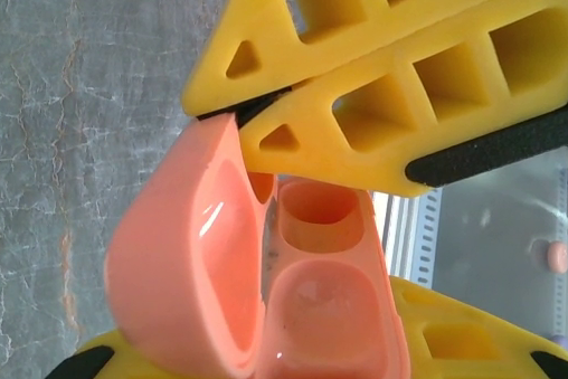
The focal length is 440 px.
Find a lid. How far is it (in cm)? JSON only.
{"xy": [182, 262], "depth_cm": 4.3}
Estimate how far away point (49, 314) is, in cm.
23.6
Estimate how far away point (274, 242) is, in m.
0.077
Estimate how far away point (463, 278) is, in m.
0.516
